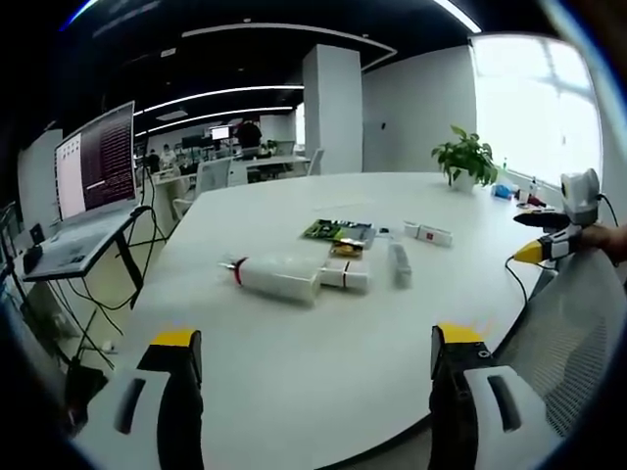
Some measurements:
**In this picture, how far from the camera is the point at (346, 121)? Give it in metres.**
2.831

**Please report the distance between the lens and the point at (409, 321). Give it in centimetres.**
23.5

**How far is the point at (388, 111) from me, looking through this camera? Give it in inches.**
120.9

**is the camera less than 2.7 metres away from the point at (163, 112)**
no

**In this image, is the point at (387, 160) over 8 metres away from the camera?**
no

